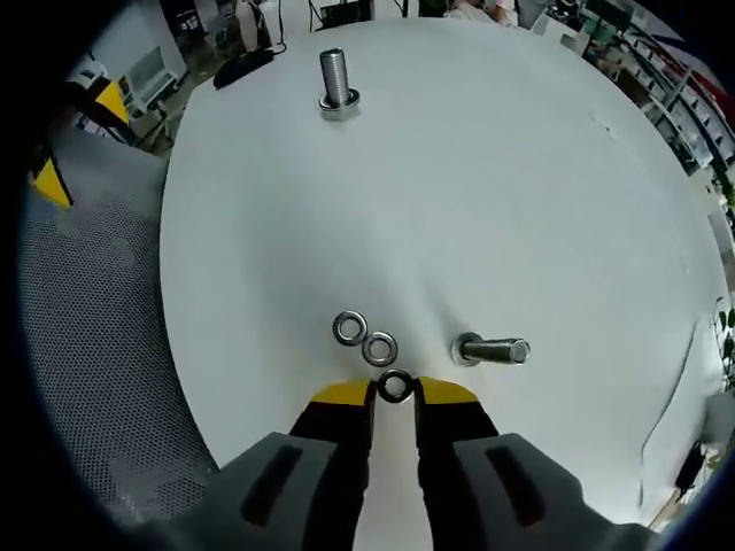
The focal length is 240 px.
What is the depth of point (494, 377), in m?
0.123
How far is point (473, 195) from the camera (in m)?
0.157
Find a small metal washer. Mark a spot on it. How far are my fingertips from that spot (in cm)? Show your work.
Where the fingertips would meet: pixel (403, 373), depth ≈ 12.8 cm
Small metal washer: pixel (348, 316), depth ≈ 13.5 cm
Forward = object depth − fingertip depth = 13.5 − 12.8 = 0.7 cm
Right of the fingertips ≈ -3.1 cm
Down from the fingertips ≈ -3.1 cm
Distance = √(forward² + right² + down²) = √(0.7² + (-3.1)² + (-3.1)²) = 4.4 cm
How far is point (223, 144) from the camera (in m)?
0.188
